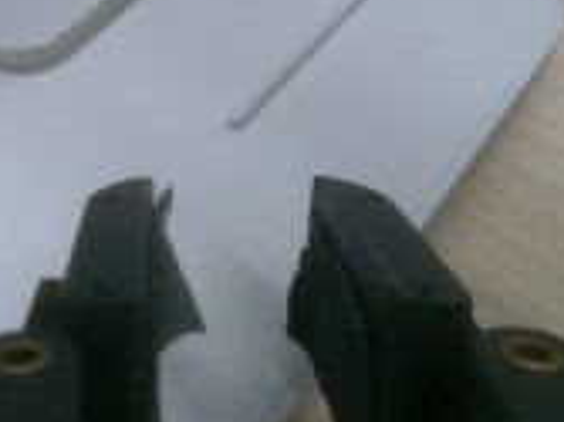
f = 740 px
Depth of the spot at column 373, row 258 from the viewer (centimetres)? 7.9 cm
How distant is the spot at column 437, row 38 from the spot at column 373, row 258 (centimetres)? 9.3 cm
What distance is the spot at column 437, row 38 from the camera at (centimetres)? 16.0 cm
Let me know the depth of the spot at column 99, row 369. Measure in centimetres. 6.8 cm
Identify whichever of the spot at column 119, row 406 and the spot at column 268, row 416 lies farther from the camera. The spot at column 268, row 416
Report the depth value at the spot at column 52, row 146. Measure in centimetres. 13.5 cm
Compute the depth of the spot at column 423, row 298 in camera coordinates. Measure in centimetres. 7.2 cm
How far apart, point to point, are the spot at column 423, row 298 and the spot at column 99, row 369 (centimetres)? 3.1 cm
